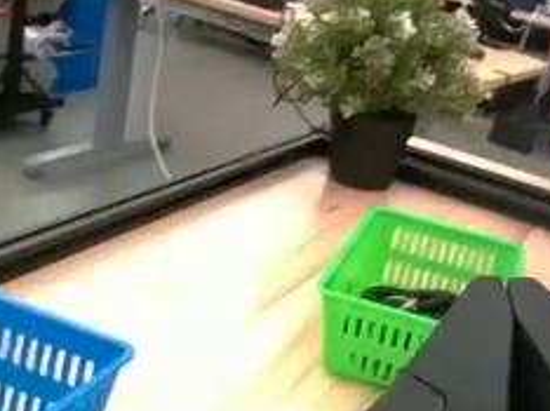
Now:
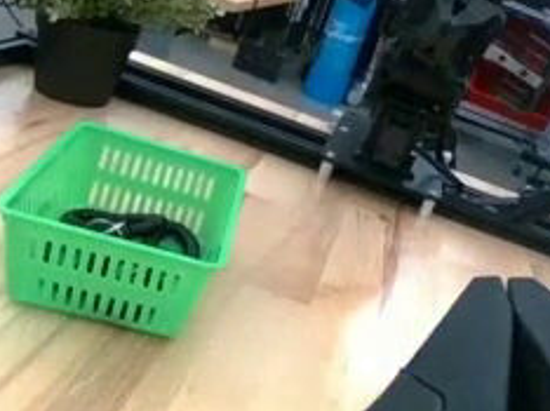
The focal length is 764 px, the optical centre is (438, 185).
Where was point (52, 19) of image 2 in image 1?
[346, 116]
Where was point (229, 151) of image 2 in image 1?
[500, 226]
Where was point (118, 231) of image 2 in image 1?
[412, 306]
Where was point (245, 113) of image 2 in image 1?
[513, 189]
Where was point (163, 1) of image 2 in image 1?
[438, 90]
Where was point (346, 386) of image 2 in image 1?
out of view
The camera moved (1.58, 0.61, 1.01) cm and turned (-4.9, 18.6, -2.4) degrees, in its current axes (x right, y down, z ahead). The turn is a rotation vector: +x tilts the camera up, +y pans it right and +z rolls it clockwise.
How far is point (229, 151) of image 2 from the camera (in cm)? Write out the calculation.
Match in image 1: (500, 226)
Lens distortion: small
With the camera's turn undone = (500, 226) rotated by (4.9, -18.6, 2.4) degrees = (248, 158)
Parallax in x = 248 − 229 = 19 px
Pixels from centre = 248 − 438 = -190 px
Depth = (focal length × move right − pixels from centre × move ahead) / parallax = (764 × 1.58 − (-190) × 1.01) / 19 = (1207.12 − (-191.9)) / 19 = 1399.02 / 19 = 73.6 cm
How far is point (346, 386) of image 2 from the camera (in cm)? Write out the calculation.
Match in image 1: out of view, so can't triangulate
Depth ≈ 44.3 cm
